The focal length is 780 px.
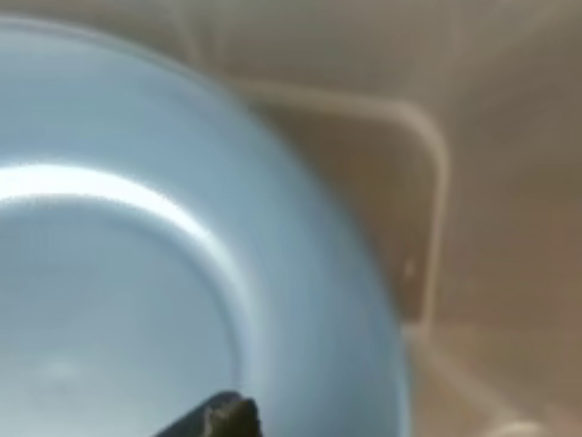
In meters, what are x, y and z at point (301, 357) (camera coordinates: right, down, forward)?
(0.004, 0.032, 0.187)

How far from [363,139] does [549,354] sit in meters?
0.09

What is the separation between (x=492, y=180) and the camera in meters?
0.25

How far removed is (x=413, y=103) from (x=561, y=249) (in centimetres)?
6.9

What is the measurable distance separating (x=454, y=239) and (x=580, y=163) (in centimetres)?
5.1

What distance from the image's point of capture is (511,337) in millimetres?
246

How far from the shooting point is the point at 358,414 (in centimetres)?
17.2

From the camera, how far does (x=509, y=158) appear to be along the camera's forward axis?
0.814 ft

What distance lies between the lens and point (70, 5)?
0.24 m

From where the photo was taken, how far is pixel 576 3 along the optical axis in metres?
0.25

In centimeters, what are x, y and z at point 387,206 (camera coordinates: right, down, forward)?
(3.1, -0.4, 24.6)

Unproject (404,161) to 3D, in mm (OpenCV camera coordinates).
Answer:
(37, -18, 247)

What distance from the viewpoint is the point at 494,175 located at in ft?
0.81

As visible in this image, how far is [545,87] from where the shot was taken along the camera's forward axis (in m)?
0.25

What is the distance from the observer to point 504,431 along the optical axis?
0.24 metres

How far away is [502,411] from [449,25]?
0.419 feet
